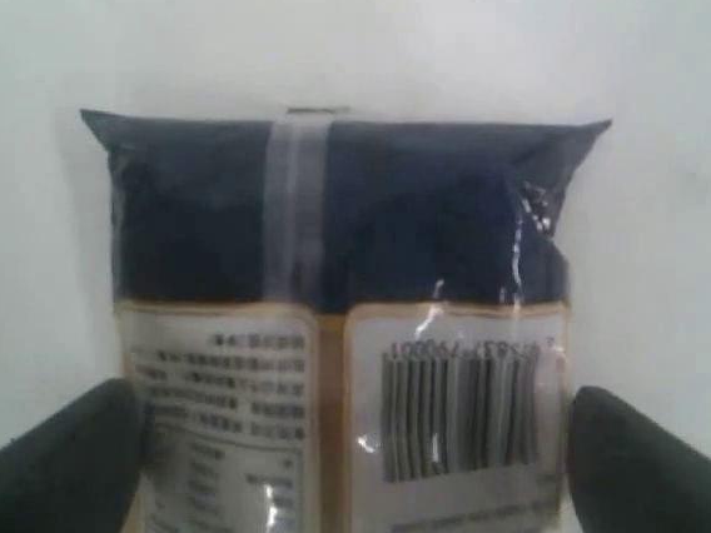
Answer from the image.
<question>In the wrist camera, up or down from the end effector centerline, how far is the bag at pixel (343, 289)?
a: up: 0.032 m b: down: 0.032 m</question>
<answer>a: up: 0.032 m</answer>
